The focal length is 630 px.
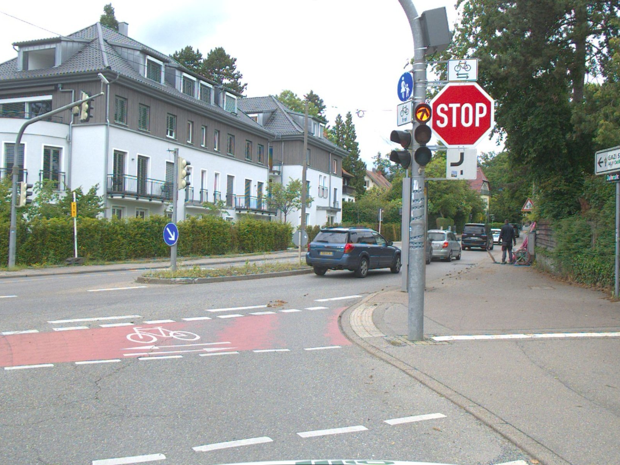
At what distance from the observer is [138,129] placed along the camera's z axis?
3783cm

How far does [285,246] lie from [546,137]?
23.7 metres

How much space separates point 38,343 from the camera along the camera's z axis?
26.9 feet

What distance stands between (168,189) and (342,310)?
30.5 meters

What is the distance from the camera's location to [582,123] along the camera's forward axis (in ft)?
51.6

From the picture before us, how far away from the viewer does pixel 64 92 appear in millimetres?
36126

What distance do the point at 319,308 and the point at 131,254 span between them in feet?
62.6

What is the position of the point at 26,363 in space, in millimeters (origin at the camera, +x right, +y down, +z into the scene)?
(-3214, 1413, 7113)

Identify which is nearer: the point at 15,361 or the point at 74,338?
the point at 15,361

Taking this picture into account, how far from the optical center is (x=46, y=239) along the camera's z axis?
26.5 metres

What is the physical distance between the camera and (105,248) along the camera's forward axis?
28443 millimetres

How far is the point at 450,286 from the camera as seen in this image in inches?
632

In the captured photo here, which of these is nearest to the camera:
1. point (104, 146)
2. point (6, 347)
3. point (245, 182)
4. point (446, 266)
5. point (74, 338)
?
point (6, 347)

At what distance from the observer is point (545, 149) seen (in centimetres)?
1952

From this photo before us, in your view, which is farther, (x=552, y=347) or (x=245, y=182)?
(x=245, y=182)

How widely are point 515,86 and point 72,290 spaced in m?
13.3

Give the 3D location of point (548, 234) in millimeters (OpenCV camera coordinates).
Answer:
(8454, 78, 22118)

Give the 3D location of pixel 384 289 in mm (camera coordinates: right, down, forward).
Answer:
(1913, 1395, 16146)

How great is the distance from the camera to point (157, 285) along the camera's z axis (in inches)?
646

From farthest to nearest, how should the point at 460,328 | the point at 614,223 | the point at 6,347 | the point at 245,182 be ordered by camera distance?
1. the point at 245,182
2. the point at 614,223
3. the point at 460,328
4. the point at 6,347

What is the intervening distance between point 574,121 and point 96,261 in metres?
20.3

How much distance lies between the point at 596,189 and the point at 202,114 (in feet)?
106

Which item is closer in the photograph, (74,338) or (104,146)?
(74,338)
